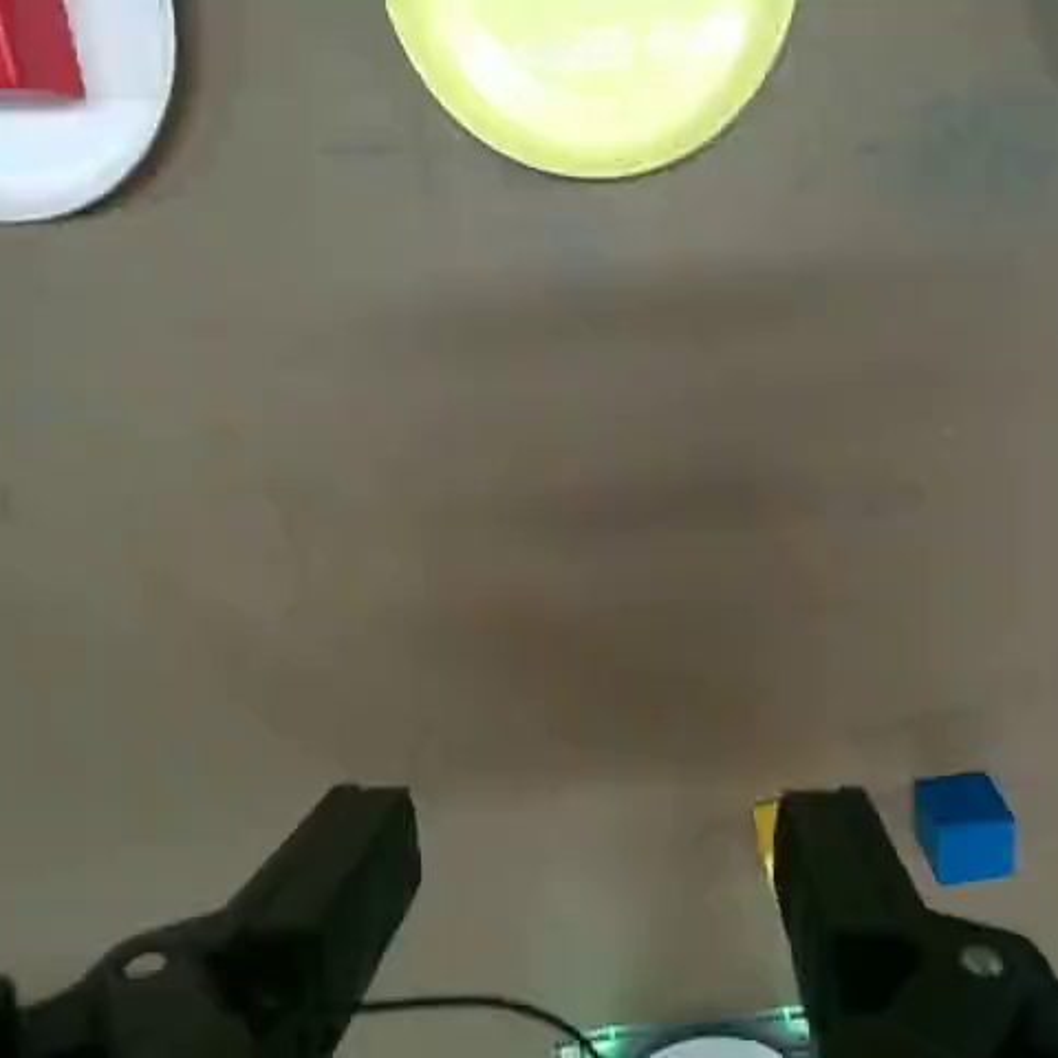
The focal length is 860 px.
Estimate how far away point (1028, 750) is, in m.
0.573
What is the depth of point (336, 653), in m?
0.510
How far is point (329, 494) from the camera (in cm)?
47.1
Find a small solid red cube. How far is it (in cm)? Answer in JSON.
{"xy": [5, 45], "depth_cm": 34.2}
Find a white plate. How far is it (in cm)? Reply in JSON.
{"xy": [20, 159], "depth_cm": 39.0}
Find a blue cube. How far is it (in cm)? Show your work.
Position in the image: (966, 832)
Endpoints: (958, 774), (972, 881)
Apparent size = sqrt((972 - 958)^2 + (881 - 774)^2) = 108 px
Actual size: about 6.7 cm
Distance = focal length * actual size / apparent size = 860 * 6.7 / 108 = 53.4 cm
